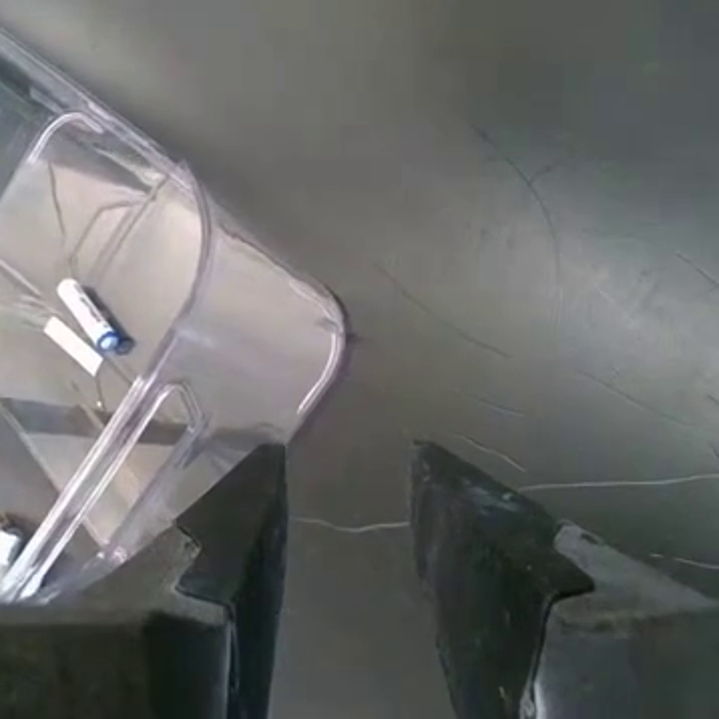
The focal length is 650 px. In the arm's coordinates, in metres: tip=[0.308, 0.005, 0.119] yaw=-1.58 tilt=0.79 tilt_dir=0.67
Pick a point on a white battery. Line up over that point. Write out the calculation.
White battery: at (83, 314)
Spot straight below the gripper: (513, 494)
Offset right in the picture ≈ -0.182 m
Offset up in the picture ≈ 0.083 m
Picture right, in the arm's axes = (cos(yaw), sin(yaw)) = (cos(-1.58), sin(-1.58)) = (-0.009, -1.000)
Picture up, in the arm's axes = (-sin(yaw), cos(yaw)) = (1.000, -0.009)
Move = offset right × picture right + offset up × picture up = -0.182 × (-0.009, -1.000) + 0.083 × (1.000, -0.009) = (0.085, 0.181) m
New position = tip + move = (0.308, 0.005) + (0.085, 0.181) = (0.393, 0.186) m
Length of the move = √(0.085² + 0.181²) = 0.200 m
Already lined up (within 0.02 m)? 0.200 ≥ 0.02, so no
